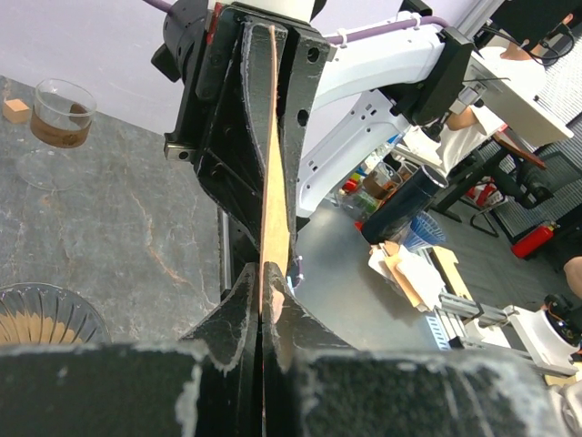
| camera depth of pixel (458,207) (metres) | 4.129 |
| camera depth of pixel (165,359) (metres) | 0.032 |
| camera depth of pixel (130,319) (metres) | 0.482 |
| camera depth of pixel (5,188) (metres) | 0.503 |
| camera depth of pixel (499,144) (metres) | 3.538 |
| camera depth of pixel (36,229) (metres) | 0.489 |
